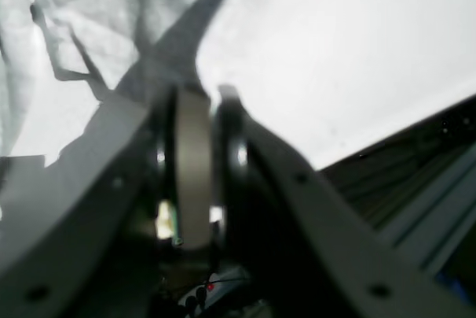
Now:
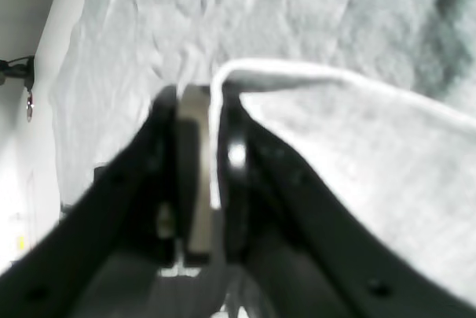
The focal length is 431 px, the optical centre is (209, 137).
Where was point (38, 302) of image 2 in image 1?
on the gripper
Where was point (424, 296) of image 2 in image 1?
on the gripper
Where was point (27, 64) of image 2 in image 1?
out of view
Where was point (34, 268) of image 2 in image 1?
on the gripper
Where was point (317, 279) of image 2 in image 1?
on the gripper
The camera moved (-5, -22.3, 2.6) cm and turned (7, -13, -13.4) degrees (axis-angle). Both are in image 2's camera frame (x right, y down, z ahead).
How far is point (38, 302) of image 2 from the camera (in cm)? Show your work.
Same point in image 1: it moves with the camera, so can't triangulate
Depth ≈ 5.7 cm
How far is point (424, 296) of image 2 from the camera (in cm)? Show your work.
Same point in image 1: it moves with the camera, so can't triangulate
Depth ≈ 5.7 cm
